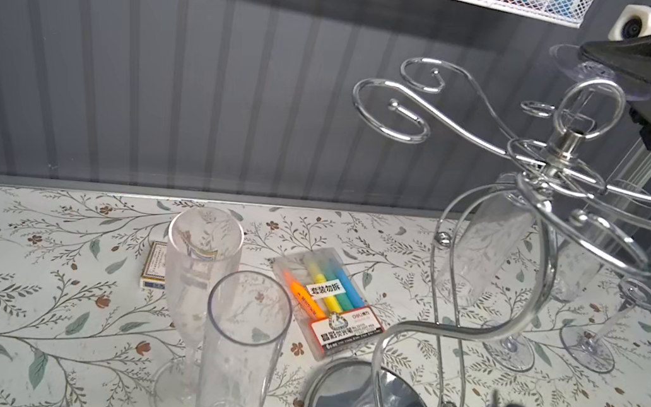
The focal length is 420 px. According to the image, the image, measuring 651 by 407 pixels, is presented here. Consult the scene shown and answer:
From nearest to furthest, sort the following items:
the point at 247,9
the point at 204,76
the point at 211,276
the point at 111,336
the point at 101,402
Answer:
the point at 211,276 < the point at 101,402 < the point at 111,336 < the point at 247,9 < the point at 204,76

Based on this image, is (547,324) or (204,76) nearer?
(204,76)

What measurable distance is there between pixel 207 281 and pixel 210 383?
80mm

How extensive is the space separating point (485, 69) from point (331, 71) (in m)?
0.237

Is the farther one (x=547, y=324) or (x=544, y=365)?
(x=547, y=324)

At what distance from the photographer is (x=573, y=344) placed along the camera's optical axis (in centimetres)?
63.8

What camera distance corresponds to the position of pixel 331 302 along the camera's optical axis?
21.48 inches

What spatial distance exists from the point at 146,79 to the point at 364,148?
0.348m

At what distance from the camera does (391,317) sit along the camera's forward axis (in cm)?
57.7

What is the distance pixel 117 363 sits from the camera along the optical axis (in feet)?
1.389

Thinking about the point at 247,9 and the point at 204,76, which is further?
the point at 204,76

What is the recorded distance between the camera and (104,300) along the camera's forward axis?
18.40 inches

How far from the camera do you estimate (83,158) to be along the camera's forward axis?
1.961 ft

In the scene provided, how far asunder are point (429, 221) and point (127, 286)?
1.636 feet

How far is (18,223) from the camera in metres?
0.505

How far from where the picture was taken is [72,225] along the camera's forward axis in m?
0.529

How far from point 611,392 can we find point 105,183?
75.6cm

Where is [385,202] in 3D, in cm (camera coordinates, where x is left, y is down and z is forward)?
(-10.5, -0.2, 79.0)

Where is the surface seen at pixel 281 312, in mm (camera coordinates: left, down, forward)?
(26, 56, 234)

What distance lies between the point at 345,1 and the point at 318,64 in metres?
0.085

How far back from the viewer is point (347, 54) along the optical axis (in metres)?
0.593

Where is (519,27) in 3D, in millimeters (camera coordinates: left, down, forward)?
(-271, -235, 625)

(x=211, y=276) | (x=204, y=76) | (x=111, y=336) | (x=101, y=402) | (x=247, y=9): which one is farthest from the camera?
(x=204, y=76)
